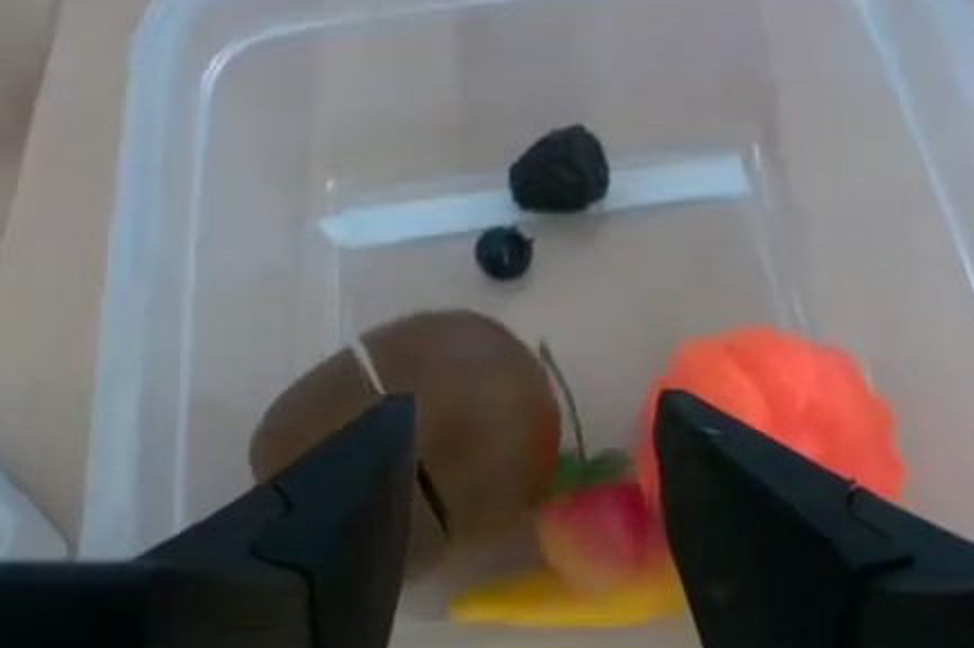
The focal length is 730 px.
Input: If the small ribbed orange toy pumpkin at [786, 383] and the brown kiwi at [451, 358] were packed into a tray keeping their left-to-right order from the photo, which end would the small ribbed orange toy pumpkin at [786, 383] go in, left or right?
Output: right
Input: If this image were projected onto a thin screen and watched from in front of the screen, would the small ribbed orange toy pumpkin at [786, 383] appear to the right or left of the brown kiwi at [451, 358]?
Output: right
